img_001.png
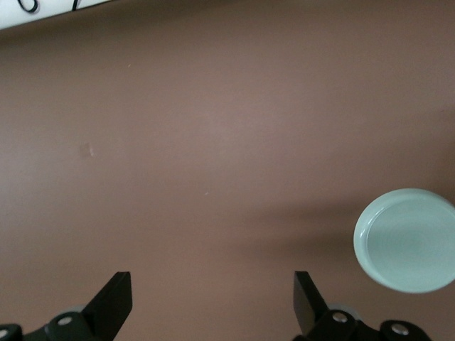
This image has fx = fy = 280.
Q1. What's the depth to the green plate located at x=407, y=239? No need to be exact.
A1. About 438mm

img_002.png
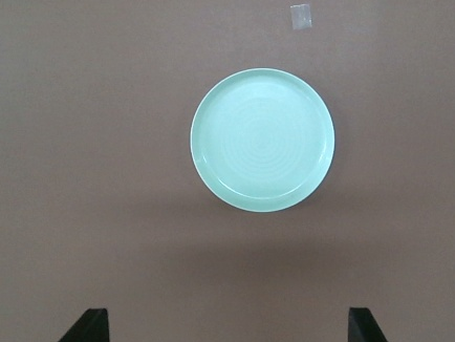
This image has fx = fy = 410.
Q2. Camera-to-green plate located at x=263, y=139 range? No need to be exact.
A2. About 533mm

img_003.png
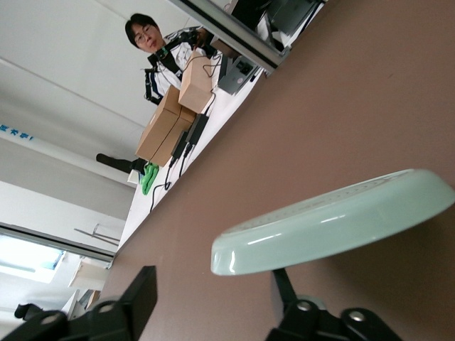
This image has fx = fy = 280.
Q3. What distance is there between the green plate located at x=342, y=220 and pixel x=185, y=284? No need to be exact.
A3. About 489mm

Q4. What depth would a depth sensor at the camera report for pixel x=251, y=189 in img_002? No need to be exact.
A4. About 544mm

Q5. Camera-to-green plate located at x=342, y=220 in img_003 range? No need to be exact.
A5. About 132mm

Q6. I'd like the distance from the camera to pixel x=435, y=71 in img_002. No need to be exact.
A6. About 499mm

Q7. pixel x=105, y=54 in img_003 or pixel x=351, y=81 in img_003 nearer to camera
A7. Pixel x=351, y=81 in img_003

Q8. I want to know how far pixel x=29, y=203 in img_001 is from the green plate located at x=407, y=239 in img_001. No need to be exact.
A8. About 754mm

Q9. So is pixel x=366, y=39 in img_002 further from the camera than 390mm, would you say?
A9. Yes

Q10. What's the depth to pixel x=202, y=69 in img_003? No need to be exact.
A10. About 1166mm

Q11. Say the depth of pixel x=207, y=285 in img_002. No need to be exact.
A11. About 576mm

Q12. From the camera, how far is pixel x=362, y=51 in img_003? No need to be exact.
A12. About 383mm

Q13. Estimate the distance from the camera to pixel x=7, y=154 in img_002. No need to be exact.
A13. About 576mm

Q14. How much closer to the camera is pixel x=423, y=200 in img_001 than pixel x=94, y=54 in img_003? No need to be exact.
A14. 1837mm

